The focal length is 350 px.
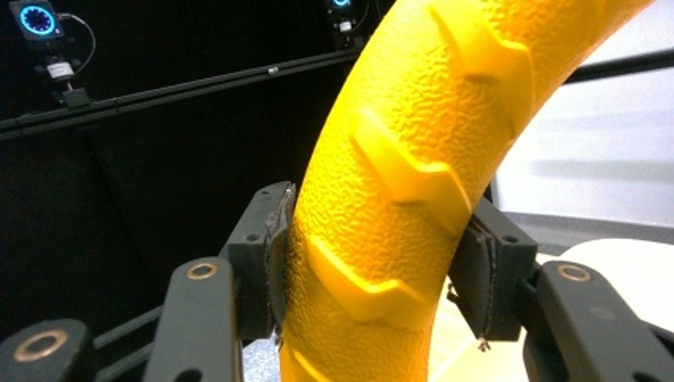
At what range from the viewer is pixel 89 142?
87.7cm

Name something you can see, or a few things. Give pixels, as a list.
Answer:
- ring (398,191)

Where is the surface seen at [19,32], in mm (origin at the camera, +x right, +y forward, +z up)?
(-703, 765, 351)

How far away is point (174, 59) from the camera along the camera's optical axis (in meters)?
0.968

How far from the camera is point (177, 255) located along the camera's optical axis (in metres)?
1.047

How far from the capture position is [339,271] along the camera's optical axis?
74 millimetres

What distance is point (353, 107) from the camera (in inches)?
2.79

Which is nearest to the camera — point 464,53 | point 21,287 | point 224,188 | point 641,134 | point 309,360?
point 464,53

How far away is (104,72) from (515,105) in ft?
3.443

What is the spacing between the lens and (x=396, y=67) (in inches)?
2.60

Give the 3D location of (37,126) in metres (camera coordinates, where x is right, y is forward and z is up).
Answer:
(-0.650, 0.746, 0.139)

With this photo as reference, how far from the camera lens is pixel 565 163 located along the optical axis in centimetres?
151.6

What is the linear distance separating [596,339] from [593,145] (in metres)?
1.714

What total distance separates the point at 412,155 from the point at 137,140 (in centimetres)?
104.4

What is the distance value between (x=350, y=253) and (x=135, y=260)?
1.088 m

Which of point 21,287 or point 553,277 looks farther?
point 21,287

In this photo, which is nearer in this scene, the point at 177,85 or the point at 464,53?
the point at 464,53

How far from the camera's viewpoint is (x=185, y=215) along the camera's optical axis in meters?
1.046
